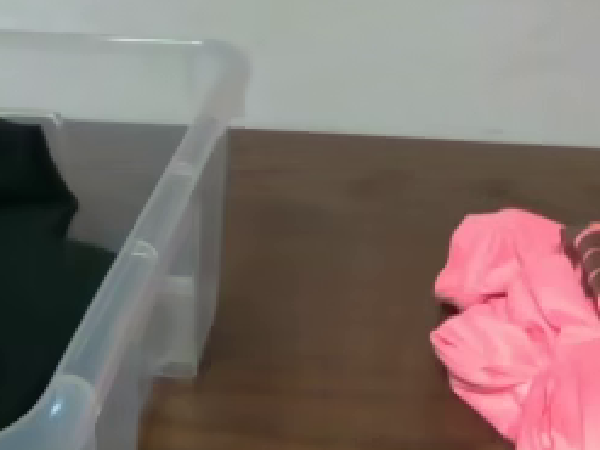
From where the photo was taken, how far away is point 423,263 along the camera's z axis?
46.1cm

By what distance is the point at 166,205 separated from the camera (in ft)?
0.781

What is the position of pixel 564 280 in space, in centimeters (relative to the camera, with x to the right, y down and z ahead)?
(12.2, 2.6, 36.1)

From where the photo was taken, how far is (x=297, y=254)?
0.469 m

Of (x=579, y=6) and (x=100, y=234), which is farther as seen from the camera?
(x=579, y=6)

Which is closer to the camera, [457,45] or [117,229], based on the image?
[117,229]

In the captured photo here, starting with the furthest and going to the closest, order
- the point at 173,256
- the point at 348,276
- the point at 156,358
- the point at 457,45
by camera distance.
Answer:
1. the point at 457,45
2. the point at 348,276
3. the point at 156,358
4. the point at 173,256

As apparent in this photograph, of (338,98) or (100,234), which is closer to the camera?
(100,234)

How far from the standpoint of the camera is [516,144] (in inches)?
24.18

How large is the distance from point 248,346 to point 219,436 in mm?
63

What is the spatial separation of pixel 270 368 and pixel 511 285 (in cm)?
12.0

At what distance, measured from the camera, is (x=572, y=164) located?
23.03 inches

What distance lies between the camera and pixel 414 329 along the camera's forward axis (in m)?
0.407

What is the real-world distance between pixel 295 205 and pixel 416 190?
86 mm

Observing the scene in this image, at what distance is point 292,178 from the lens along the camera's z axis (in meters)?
0.553

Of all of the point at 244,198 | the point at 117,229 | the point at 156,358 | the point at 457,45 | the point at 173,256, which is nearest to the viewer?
the point at 173,256

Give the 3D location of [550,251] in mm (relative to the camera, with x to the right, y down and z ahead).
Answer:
(120, 13, 378)

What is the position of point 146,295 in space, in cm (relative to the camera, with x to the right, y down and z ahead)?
(-4.0, 1.9, 20.7)

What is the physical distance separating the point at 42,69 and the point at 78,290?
11.9 centimetres

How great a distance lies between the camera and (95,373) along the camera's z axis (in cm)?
17.1

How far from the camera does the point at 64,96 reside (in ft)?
1.258

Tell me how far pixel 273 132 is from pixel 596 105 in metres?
0.247

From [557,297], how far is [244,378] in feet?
0.488
